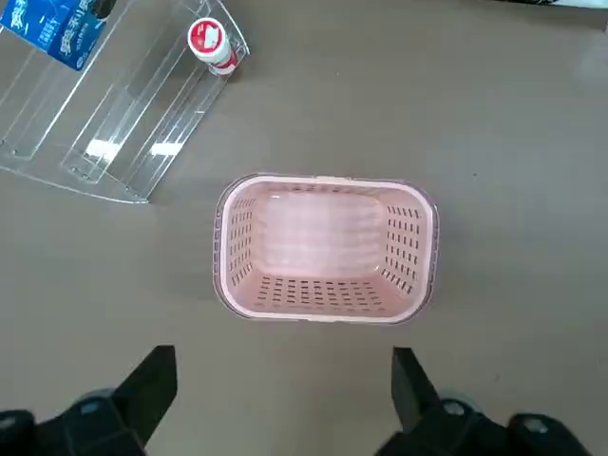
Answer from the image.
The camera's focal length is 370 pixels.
Can you estimate how far the small red-and-white bottle located at x=214, y=47 is from the spot at pixel x=443, y=115? A rough figure will do.
Answer:
399 millimeters.
Compared with the small red-and-white bottle located at x=214, y=47, is the spot at pixel x=259, y=21 closer to the camera?
Answer:
No.
Please determine how far apart the spot at pixel x=406, y=299 and the spot at pixel x=418, y=51 are. A rough figure will do.
Answer:
427 millimeters.
Could you estimate how far the spot at pixel x=443, y=115 is from the camera? A rough figure will do.
Answer:
649 millimeters.
Does the spot at pixel x=418, y=51 or the spot at pixel x=406, y=299 sit farther from the camera?
Answer:
The spot at pixel x=418, y=51.
What's the camera depth reading for the spot at pixel x=165, y=436? A rough figure will do.
Answer:
706 millimeters.
What's the distance from my viewpoint to the spot at pixel x=541, y=39? A rough figure will do.
Answer:
637 millimeters.
